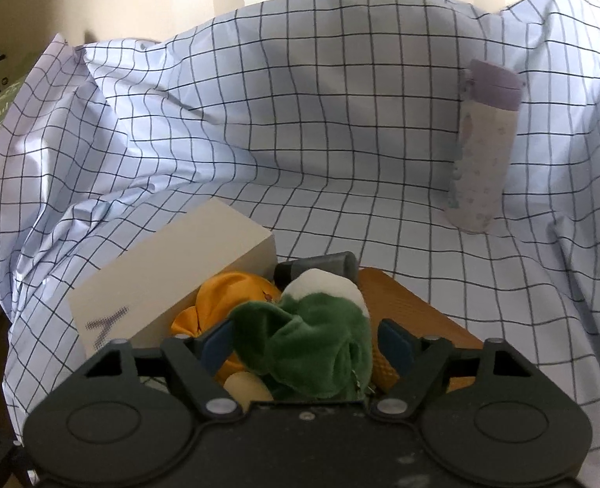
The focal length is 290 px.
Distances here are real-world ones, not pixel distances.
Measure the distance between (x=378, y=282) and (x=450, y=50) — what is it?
0.898 ft

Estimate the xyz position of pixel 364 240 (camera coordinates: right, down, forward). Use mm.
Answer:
(66, -4, 293)

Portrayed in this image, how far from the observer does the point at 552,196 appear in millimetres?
257

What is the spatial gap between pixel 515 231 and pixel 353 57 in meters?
0.28

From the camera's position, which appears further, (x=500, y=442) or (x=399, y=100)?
(x=399, y=100)

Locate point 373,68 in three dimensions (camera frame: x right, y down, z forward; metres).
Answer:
(0.084, -0.205, 0.290)

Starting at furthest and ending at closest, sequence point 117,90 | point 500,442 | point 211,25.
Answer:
point 117,90 > point 211,25 > point 500,442

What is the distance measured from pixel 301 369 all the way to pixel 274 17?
1.233 ft

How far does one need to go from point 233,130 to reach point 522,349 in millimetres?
402

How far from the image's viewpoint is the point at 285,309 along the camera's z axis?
0.16m

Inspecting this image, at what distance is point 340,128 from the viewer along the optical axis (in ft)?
1.12

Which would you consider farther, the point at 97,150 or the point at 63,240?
the point at 97,150

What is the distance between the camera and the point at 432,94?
0.28 meters

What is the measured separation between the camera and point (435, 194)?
13.49 inches

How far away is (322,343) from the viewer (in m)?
0.14

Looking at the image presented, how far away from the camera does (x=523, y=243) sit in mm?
255

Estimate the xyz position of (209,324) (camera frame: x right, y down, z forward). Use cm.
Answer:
(-5.8, 5.1, 17.7)

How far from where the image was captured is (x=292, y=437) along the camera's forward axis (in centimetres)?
4.7

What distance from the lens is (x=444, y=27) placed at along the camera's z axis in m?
0.23

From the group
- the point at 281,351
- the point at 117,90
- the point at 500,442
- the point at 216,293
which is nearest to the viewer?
the point at 500,442

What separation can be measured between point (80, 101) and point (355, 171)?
1.505 feet

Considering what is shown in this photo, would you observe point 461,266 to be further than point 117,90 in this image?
No

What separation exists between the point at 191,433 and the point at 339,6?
1.287 feet
